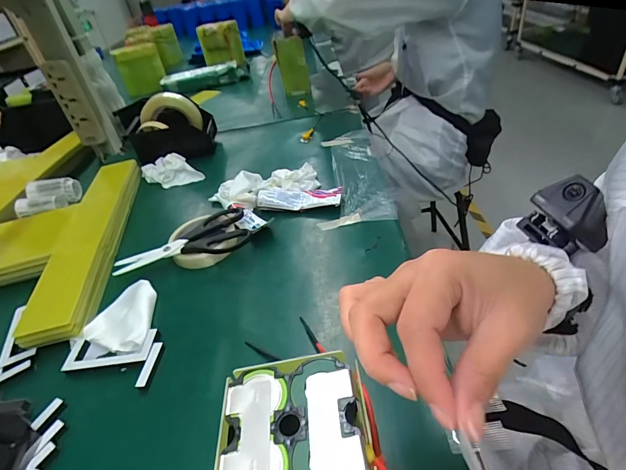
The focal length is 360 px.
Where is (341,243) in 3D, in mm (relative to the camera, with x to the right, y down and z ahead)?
(39, 11, 501)

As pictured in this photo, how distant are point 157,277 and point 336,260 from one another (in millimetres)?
242

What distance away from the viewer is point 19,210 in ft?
2.146

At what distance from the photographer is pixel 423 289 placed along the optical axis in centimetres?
17.5

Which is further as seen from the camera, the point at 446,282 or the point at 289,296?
the point at 289,296

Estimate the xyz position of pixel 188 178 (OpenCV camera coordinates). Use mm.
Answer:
(-246, -112, 716)

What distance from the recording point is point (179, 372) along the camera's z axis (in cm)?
37.9

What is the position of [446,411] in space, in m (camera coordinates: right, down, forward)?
(0.056, 0.074, 0.152)

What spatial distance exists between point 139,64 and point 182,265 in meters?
1.062

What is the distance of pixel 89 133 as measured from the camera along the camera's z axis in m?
0.783

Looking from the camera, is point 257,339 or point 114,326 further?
point 114,326

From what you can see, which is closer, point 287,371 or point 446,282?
point 446,282

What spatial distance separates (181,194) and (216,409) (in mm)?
464

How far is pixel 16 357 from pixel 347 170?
1.708ft

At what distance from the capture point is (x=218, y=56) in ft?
4.646

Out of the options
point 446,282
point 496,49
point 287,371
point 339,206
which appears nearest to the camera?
point 446,282

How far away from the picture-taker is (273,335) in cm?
40.0

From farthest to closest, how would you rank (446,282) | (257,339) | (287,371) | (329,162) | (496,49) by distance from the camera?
(496,49) → (329,162) → (257,339) → (287,371) → (446,282)

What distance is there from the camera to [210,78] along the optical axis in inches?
49.02

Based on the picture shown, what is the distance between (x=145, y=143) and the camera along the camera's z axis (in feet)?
2.480

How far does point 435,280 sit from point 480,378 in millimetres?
46

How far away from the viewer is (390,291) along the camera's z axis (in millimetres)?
189

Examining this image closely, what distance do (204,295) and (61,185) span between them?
43.2 centimetres
